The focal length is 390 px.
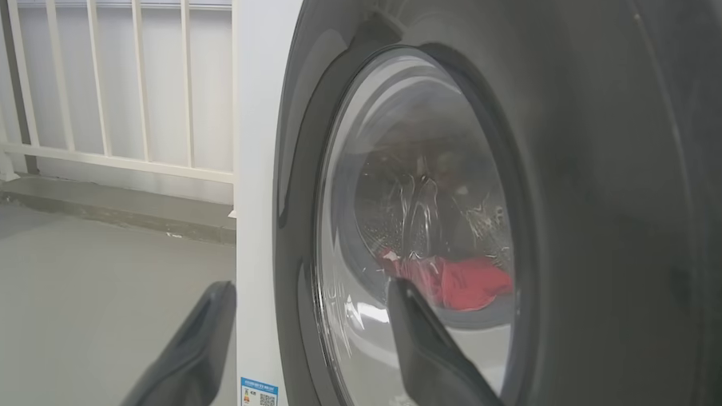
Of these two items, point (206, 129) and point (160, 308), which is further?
point (206, 129)

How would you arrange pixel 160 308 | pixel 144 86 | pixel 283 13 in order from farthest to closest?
pixel 144 86 > pixel 160 308 > pixel 283 13

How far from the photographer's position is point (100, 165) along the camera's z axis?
1.505m

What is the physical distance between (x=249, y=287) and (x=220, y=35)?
3.676ft

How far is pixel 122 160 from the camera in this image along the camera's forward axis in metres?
1.493

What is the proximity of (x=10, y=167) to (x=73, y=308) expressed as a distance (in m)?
1.054

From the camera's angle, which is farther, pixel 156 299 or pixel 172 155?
pixel 172 155

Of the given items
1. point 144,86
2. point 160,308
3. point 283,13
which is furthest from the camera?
point 144,86

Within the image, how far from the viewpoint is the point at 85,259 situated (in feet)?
4.159

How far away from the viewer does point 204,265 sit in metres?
1.335

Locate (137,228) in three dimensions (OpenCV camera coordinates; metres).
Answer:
(-0.972, 0.109, 1.592)

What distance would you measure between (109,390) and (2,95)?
1.474m

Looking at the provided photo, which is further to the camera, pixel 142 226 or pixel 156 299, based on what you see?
pixel 142 226

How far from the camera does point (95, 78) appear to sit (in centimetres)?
142.2

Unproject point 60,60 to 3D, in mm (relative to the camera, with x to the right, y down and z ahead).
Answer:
(-1147, -556, 1416)

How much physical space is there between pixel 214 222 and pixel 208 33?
2.261 feet

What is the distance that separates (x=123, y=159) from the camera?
1.494 m

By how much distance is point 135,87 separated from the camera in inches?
56.28

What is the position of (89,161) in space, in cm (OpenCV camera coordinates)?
(-112.0, -17.8, 150.6)

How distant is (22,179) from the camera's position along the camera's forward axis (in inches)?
63.14

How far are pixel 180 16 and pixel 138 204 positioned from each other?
0.759 meters

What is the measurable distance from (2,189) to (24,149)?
0.718ft

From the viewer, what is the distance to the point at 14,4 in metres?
1.373
